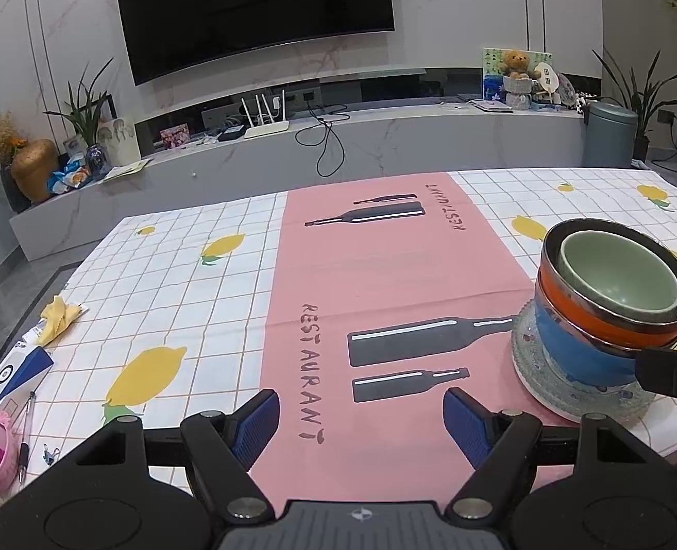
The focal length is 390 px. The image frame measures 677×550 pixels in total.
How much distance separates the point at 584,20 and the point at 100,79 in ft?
7.821

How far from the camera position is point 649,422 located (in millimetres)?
212

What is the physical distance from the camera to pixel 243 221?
0.589m

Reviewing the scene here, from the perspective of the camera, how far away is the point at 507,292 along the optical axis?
0.367m

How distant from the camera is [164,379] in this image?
33.6 cm

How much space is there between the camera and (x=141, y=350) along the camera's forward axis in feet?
1.228

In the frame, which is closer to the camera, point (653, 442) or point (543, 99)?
point (653, 442)

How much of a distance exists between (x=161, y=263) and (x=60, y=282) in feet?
4.423

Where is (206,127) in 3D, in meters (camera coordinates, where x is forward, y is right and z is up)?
(1.659, -0.626, 0.705)

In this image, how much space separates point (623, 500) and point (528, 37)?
197.9cm

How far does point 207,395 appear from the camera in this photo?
31.4 centimetres

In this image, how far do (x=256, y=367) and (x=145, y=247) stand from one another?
1.223 feet

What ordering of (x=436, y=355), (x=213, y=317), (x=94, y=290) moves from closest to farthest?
(x=436, y=355)
(x=213, y=317)
(x=94, y=290)

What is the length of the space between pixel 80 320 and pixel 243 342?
0.278 metres

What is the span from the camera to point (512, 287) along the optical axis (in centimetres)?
37.3

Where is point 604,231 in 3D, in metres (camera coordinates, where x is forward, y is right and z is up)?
(0.238, 0.199, 0.036)

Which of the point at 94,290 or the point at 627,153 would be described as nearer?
the point at 94,290

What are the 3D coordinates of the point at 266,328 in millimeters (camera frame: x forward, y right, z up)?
(376, -72, -53)

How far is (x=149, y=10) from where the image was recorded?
1223 mm

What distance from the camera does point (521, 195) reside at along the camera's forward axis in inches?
21.48

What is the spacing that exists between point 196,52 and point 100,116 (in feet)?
2.043

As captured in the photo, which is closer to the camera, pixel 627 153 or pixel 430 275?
pixel 430 275

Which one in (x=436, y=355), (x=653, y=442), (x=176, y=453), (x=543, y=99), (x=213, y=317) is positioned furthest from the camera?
(x=543, y=99)
